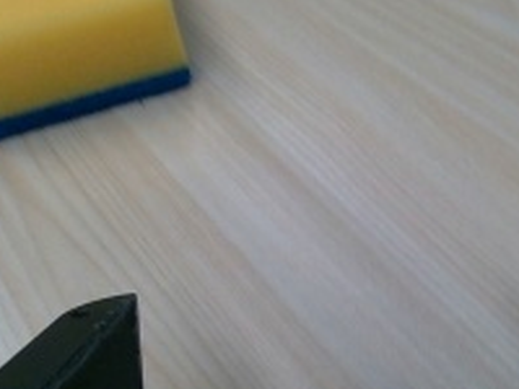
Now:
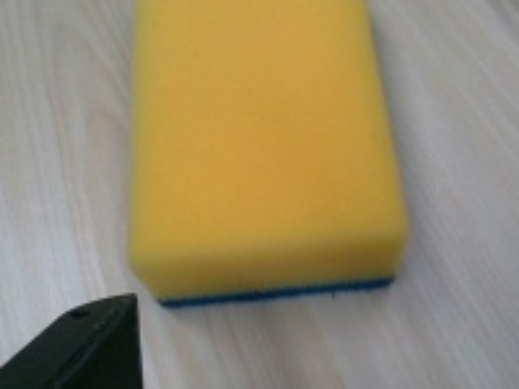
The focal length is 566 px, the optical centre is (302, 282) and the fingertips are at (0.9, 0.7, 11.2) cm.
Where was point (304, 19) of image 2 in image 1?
out of view
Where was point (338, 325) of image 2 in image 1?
[158, 132]
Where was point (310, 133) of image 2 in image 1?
out of view
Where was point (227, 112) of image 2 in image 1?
out of view
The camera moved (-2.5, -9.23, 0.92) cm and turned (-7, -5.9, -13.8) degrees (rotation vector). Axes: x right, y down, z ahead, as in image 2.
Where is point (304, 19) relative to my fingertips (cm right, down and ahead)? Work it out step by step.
Same point in image 1: out of view, so can't triangulate
Depth by eye ≈ 16.2 cm
Right of the camera = (x - centre x) · depth / focal length = (304 - 302) · 16.2 / 566 = 0.1 cm
Down from the camera = (y - centre y) · depth / focal length = (19 - 282) · 16.2 / 566 = -7.5 cm
From the fingertips = (right, down, depth) - fingertips = (0.1, -7.5, 16.2) - (0.9, 0.7, 11.2) = (-0.8, -8.2, 5.0) cm
Would the fingertips close on that exact spot? no
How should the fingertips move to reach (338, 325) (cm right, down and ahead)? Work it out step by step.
Same point in image 1: (158, 132)
Lens distortion: small
With the camera's turn undone = (158, 132) rotated by (7, 5.9, 13.8) degrees = (262, 35)
Disparity in y = 35 - 325 = -290 px
Pixels from centre = 35 - 282 = -247 px
Depth = (focal length · move down - pixels from centre · move ahead) / disparity = (566 · (-9.23) - (-247) · 0.92) / (-290) = (-5224.18 - (-227.24)) / (-290) = -4996.94 / (-290) = 17.2 cm
Right of the camera = (x - centre x) · depth / focal length = (338 - 302) · 17.2 / 566 = 1.1 cm
Down from the camera = (y - centre y) · depth / focal length = (325 - 282) · 17.2 / 566 = 1.3 cm
From the fingertips = (right, down, depth) - fingertips = (1.1, 1.3, 17.2) - (0.9, 0.7, 11.2) = (0.2, 0.6, 6.0) cm
Would the fingertips close on that exact spot? no
